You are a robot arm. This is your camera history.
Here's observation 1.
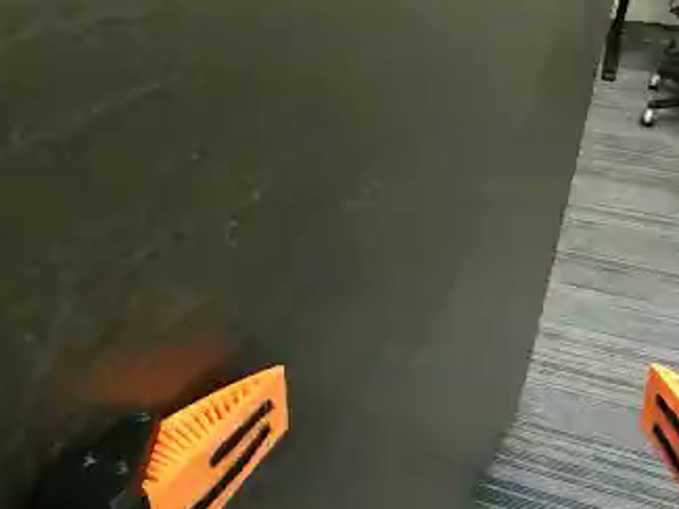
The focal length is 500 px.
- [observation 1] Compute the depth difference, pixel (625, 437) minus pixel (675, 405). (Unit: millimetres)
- 838 millimeters.
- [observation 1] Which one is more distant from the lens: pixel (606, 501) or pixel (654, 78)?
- Pixel (654, 78).
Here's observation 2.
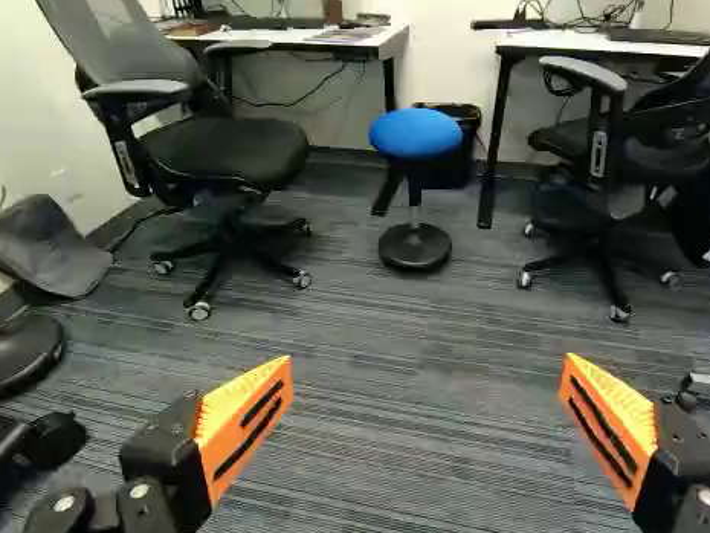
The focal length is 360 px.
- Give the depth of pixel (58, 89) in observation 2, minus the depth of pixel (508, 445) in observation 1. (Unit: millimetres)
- 655 millimeters.
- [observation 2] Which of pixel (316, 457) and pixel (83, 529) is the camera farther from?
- Pixel (316, 457).
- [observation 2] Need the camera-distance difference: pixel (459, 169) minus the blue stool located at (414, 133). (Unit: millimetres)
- 779 millimeters.
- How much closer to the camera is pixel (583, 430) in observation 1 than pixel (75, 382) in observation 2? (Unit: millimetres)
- 283 millimeters.
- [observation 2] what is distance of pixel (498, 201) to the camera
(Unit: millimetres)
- 1918 millimeters.
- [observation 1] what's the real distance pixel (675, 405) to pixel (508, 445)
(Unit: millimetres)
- 981 millimeters.
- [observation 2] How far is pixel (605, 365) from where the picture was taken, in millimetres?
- 1061 millimeters.
